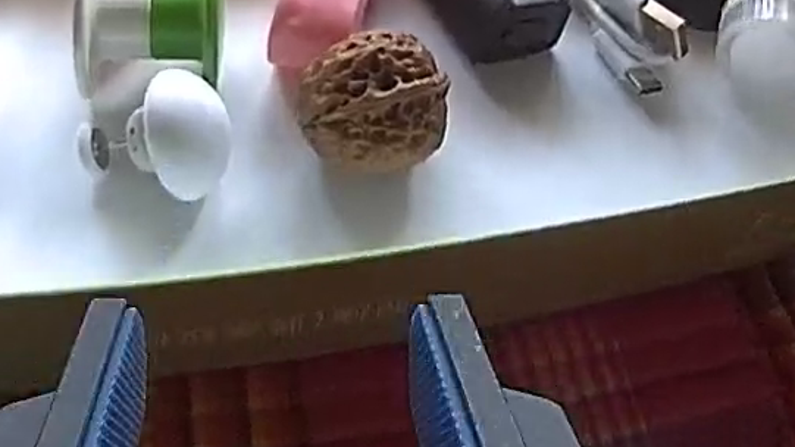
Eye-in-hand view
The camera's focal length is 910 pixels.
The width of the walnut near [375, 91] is 3.0 cm.
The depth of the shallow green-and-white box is 19.2 cm.
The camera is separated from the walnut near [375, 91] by 17.6 cm.
